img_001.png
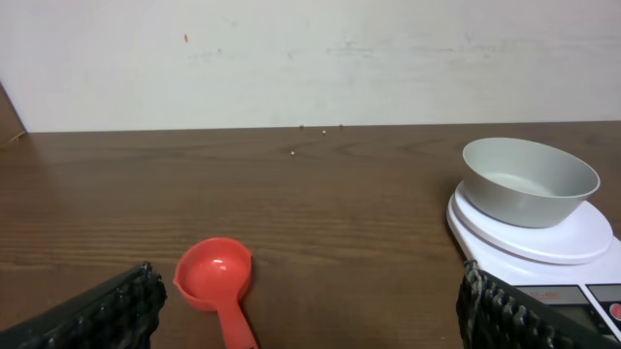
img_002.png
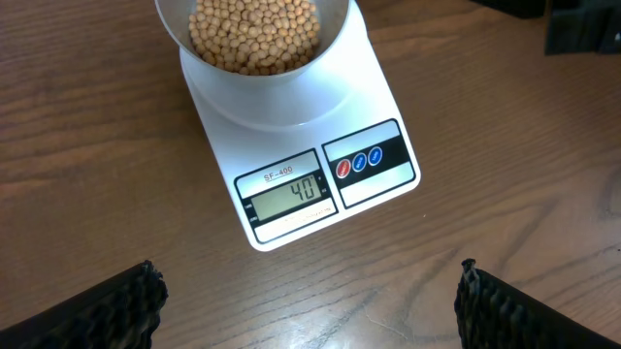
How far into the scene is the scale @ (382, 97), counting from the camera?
0.261m, roughly.

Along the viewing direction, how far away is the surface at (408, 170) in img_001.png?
About 0.466m from the camera.

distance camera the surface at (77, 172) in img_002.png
It's about 0.243m away.

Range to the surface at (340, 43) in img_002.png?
The camera is 0.243m from the surface at (340, 43) in img_002.png.

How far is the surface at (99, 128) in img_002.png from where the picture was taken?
The surface at (99, 128) in img_002.png sits about 0.249m away.

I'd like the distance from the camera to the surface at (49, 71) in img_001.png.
0.549m.

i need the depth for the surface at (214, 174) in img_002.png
The depth is 0.258m.

